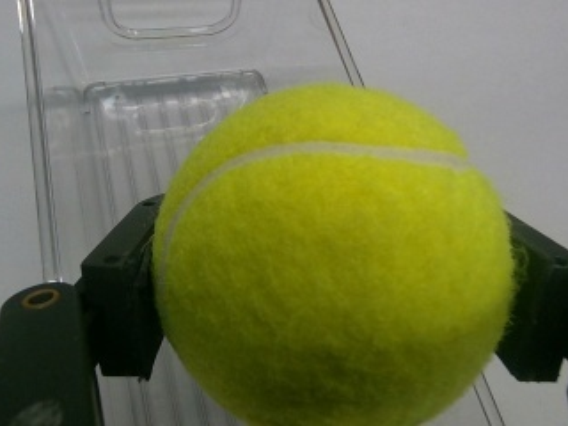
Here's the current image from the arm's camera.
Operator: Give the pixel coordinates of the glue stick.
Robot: No glue stick in view, so I can't say.
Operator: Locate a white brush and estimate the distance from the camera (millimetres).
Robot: I can't tell, because I don't see any white brush.
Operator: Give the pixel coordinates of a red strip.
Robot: I'd need a view that shows the red strip, and this one doesn't.
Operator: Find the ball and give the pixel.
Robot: 334,267
